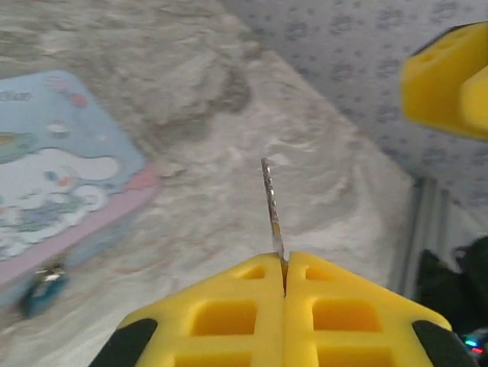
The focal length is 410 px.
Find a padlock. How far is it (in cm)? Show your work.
Location: (43, 290)
Edge pixels: (22, 315), (62, 264)
Apparent span = sqrt((62 - 22)^2 + (315 - 264)^2) = 65 px
Actual span: about 4.2 cm
Depth = focal length * actual span / apparent span = 410 * 4.2 / 65 = 26.5 cm
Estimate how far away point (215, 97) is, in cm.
55.5
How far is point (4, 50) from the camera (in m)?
0.40
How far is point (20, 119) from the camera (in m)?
0.28
